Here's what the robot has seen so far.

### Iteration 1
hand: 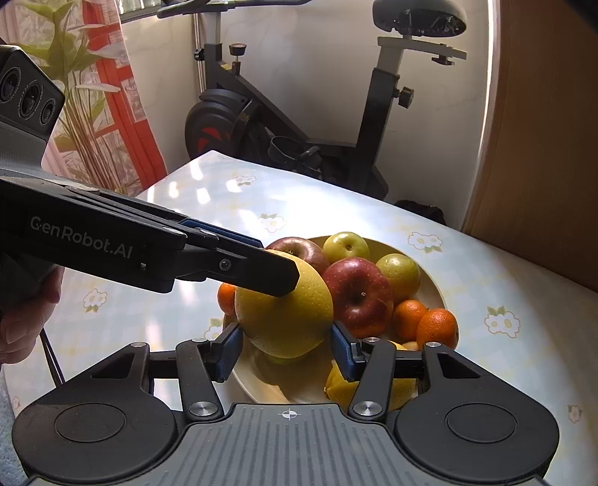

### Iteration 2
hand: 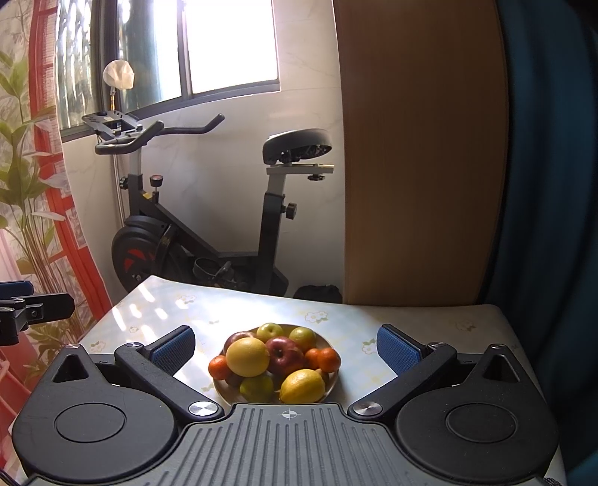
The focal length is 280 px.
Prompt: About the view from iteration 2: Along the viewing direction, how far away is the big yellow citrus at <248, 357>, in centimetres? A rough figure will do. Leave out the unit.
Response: 36

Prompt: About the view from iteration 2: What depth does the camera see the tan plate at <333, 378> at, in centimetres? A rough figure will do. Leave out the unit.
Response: 38

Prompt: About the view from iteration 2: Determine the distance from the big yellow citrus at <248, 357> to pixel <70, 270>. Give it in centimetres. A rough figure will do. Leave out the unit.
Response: 79

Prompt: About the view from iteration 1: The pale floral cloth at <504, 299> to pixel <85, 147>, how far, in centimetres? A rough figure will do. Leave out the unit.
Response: 95

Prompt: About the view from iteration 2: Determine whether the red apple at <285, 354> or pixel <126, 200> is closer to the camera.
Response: red apple at <285, 354>

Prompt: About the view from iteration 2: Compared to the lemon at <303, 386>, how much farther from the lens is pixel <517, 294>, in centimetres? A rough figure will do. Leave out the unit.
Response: 9

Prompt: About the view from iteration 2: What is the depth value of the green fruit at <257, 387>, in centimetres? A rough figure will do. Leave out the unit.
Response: 36

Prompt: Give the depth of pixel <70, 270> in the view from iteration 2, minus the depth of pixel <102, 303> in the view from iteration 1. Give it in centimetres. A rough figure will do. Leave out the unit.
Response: 44

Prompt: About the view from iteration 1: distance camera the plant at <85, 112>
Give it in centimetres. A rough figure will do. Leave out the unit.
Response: 54

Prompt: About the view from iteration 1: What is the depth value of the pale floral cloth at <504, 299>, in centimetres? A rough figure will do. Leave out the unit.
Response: 24

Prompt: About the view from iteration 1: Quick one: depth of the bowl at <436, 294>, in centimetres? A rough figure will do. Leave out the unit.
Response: 23

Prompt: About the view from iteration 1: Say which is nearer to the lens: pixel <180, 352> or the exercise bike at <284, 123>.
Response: pixel <180, 352>

